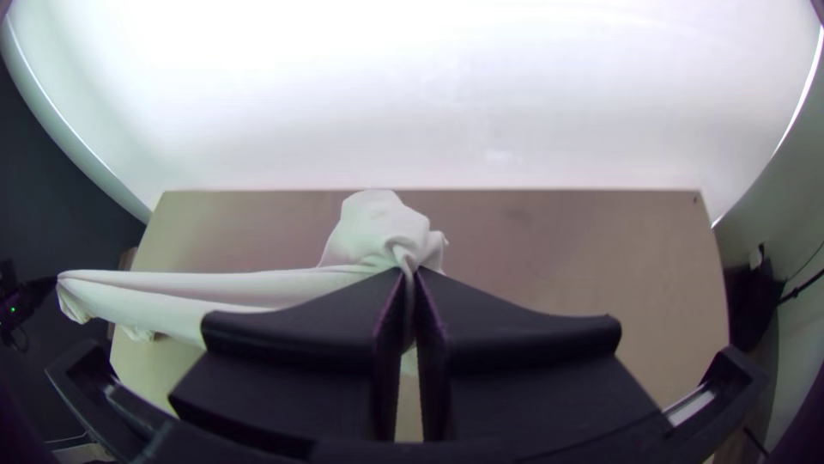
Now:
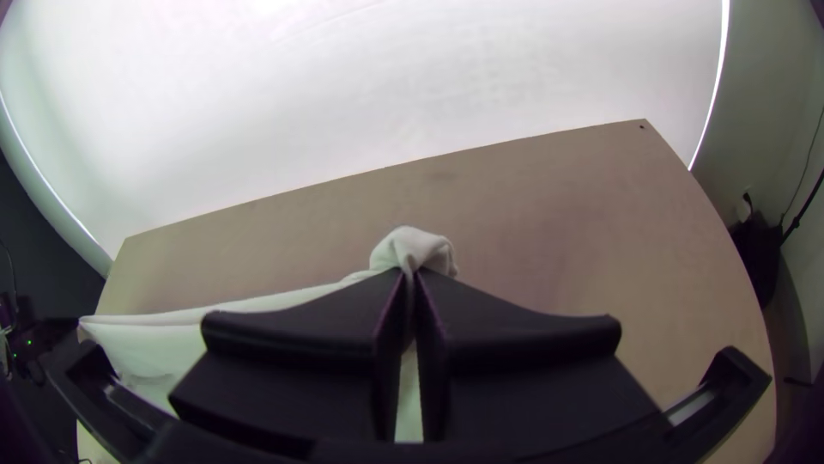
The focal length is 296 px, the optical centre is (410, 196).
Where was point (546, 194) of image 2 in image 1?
[601, 254]
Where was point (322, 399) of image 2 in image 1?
on the gripper
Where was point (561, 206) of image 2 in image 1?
[610, 269]
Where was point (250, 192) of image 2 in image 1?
[311, 177]
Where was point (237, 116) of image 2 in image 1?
[308, 110]
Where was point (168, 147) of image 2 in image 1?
[221, 124]
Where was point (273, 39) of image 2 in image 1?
[364, 44]
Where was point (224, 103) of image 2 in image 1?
[294, 95]
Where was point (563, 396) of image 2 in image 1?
on the gripper
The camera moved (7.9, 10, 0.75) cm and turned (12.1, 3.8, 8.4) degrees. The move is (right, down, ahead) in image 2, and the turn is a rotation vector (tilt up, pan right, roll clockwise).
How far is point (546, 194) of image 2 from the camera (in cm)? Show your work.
Match in image 1: (601, 254)
Lens distortion: too large to triangulate
Estimated depth ≈ 28.2 cm
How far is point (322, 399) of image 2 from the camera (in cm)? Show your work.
Match in image 1: it moves with the camera, so can't triangulate
Estimated depth ≈ 3.2 cm
